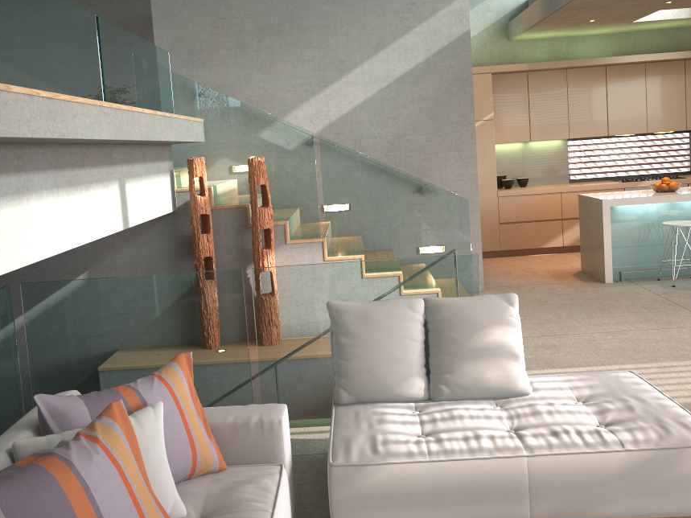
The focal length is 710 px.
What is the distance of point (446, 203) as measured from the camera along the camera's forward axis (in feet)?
20.4

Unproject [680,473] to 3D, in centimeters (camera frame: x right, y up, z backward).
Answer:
(130, -83, -287)

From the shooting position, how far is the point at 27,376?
6.42m

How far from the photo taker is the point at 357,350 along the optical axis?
11.5 ft

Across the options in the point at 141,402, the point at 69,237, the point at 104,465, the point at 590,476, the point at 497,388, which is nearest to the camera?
the point at 104,465

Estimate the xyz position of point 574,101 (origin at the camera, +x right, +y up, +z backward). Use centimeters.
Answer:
(311, 213, -958)

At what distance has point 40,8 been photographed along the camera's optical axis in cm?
337

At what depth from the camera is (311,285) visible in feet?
13.7

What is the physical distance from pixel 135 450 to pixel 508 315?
1.92m

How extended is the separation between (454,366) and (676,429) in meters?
0.98

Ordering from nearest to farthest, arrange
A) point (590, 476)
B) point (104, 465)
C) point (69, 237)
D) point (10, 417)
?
point (104, 465)
point (590, 476)
point (69, 237)
point (10, 417)

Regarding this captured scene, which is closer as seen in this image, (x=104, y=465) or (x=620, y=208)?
(x=104, y=465)

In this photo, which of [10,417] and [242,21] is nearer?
[10,417]

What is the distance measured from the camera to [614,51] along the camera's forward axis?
32.3ft

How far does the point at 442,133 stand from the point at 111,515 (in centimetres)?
598

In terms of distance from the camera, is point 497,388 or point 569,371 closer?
point 497,388

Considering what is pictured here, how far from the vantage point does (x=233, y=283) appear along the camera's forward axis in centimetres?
419

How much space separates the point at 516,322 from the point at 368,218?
2872mm

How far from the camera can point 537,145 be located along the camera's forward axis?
396 inches

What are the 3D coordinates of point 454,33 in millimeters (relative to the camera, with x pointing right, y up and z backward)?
(1129, 2343, -7268)

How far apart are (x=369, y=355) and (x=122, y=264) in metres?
3.49

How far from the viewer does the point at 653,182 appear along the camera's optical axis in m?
9.51

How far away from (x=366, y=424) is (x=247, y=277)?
3208 millimetres
